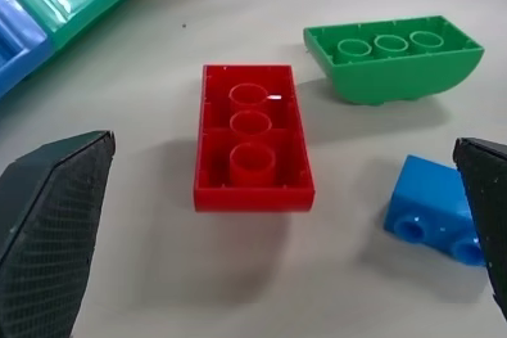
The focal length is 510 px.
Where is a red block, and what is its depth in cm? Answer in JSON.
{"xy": [252, 156], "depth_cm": 14.6}
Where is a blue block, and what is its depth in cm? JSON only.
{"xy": [428, 213], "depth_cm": 13.9}
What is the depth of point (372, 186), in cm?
16.5
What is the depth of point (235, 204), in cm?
13.4
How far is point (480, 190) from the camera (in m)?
0.10
